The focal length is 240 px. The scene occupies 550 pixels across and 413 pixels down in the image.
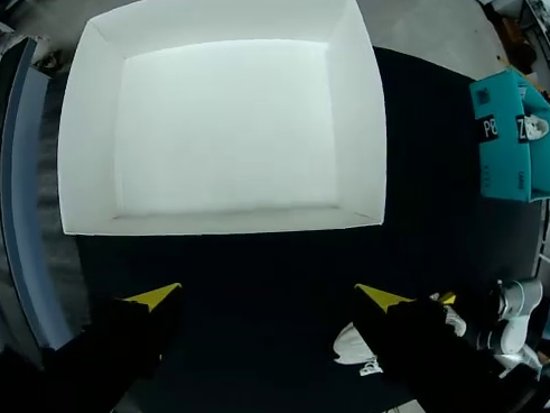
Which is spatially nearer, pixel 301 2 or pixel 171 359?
pixel 301 2

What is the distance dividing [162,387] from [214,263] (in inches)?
14.80

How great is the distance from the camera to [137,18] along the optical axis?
0.214 meters

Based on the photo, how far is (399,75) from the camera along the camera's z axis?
0.365 meters

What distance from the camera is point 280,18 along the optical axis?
10.74 inches

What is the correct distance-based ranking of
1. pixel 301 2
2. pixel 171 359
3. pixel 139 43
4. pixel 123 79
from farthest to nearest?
pixel 171 359 > pixel 123 79 > pixel 139 43 > pixel 301 2

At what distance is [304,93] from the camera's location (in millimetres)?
350

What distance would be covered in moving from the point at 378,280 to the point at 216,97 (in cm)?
42.5

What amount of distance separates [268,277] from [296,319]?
0.100m

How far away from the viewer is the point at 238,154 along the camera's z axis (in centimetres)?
35.1

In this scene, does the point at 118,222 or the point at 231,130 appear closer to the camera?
the point at 118,222

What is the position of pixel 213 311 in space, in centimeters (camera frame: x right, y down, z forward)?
(-10.7, 18.4, 37.6)

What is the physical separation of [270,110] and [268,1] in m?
0.172

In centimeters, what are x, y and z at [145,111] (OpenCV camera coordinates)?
(-21.5, -15.5, 32.6)

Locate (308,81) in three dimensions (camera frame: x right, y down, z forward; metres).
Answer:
(0.056, -0.205, 0.348)

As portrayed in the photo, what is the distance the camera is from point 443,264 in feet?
1.365

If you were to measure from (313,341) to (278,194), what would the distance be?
29.1cm

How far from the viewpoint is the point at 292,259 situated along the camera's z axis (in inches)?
14.88

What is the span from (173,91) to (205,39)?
0.106 m

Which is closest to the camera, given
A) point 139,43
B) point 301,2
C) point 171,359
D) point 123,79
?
point 301,2

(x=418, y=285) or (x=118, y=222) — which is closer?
(x=118, y=222)

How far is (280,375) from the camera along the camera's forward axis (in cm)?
40.7

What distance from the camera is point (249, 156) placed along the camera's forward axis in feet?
1.157
